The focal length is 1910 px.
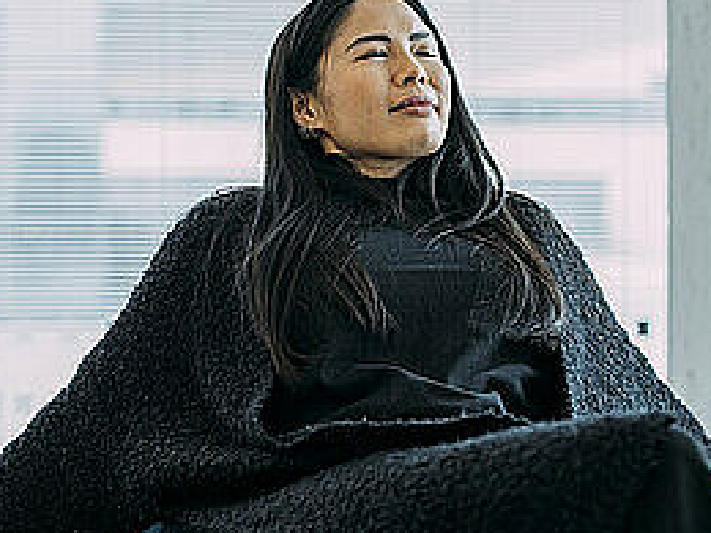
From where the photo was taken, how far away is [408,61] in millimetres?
2539

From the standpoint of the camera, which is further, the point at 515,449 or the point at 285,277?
the point at 285,277

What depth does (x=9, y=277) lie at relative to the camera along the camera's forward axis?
3.37 m

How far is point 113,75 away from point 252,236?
1.03 m

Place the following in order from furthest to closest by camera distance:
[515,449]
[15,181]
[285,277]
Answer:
[15,181] → [285,277] → [515,449]

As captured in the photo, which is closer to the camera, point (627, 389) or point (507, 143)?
point (627, 389)

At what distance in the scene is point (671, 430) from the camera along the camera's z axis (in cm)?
178

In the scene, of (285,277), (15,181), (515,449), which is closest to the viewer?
(515,449)

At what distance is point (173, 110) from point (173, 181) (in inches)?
5.0

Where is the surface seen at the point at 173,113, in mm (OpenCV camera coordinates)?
(-326, -274, 3408)

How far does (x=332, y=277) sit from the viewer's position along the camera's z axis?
2386mm

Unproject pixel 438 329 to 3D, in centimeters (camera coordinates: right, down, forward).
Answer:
(10, 8, 240)

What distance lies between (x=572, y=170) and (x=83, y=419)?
59.1 inches

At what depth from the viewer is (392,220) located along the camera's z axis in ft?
8.28

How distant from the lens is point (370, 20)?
2566 millimetres

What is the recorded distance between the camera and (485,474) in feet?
6.14

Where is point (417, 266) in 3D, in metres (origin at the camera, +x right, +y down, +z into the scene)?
(0.08, 0.00, 2.43)

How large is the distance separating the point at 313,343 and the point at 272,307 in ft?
0.23

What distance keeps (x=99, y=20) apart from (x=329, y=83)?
955mm

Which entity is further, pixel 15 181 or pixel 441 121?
pixel 15 181

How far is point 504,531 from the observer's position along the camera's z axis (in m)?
1.84

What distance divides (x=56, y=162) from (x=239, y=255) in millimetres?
1032

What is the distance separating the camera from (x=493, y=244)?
251 centimetres
